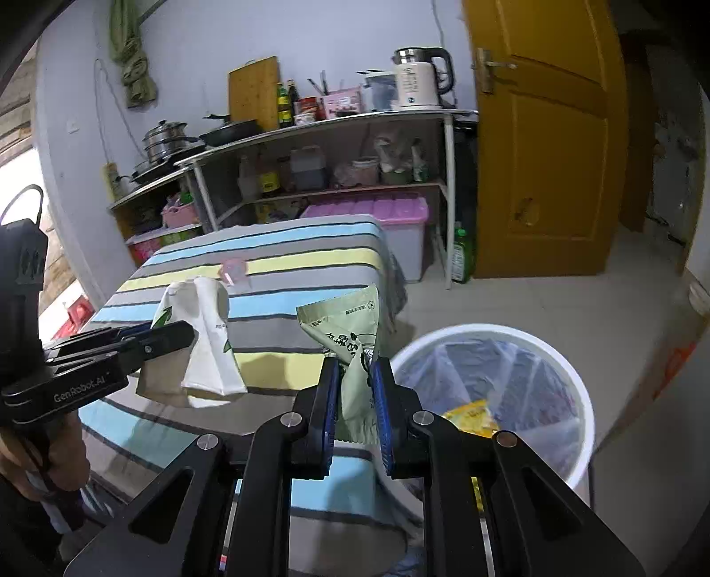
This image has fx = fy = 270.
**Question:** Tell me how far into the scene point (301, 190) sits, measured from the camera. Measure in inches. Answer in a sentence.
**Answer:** Seen from the camera, point (301, 190) lies at a depth of 48.3 inches.

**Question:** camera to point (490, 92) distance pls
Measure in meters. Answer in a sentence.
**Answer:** In camera coordinates, point (490, 92) has a depth of 0.655 meters.

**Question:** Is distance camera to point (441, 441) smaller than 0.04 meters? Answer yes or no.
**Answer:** No.

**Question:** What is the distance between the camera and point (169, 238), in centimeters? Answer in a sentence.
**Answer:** Relative to the camera, point (169, 238) sits at a depth of 118.3 centimeters.

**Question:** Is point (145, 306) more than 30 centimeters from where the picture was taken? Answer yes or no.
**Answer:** Yes.

